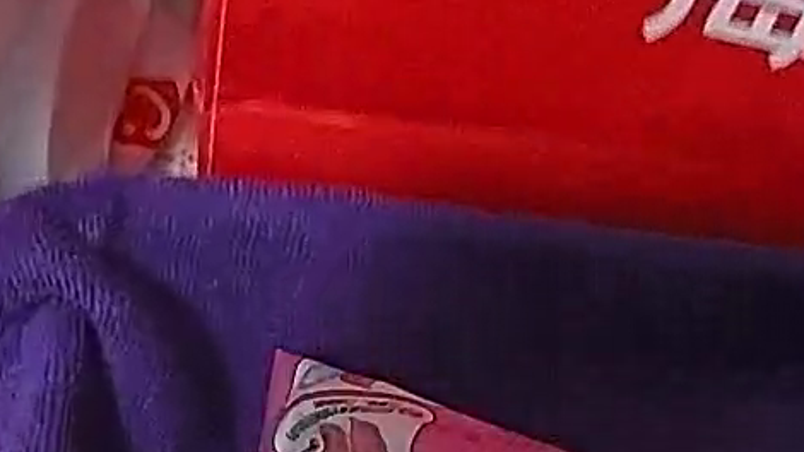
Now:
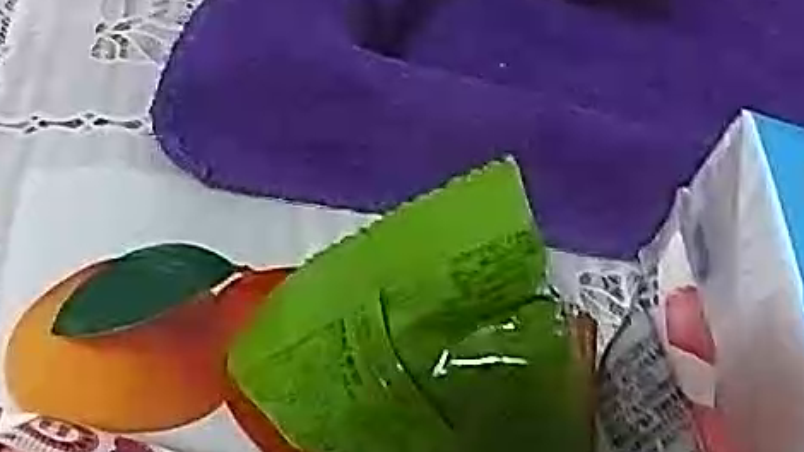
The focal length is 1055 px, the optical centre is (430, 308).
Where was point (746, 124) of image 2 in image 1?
out of view
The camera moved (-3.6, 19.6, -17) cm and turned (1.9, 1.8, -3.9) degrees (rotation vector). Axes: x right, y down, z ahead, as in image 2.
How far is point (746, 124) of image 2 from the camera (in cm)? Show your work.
Same point in image 1: out of view, so can't triangulate
Estimated depth ≈ 21.7 cm
